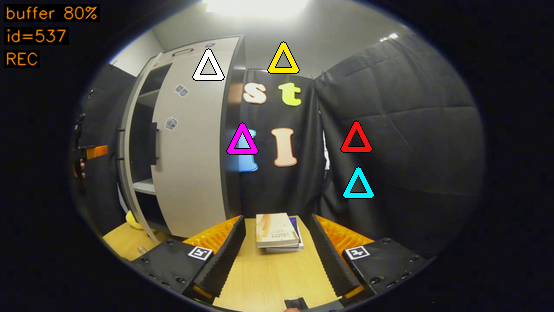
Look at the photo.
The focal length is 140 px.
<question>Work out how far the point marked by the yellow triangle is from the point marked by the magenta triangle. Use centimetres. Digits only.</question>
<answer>108.1</answer>
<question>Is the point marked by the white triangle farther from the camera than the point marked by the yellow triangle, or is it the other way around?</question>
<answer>point marked by the yellow triangle</answer>
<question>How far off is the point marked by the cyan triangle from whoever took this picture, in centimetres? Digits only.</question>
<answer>69.1</answer>
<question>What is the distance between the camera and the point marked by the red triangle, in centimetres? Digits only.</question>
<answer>68.8</answer>
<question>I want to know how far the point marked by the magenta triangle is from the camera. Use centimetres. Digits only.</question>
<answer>79.5</answer>
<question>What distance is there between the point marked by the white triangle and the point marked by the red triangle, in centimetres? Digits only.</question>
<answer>81.1</answer>
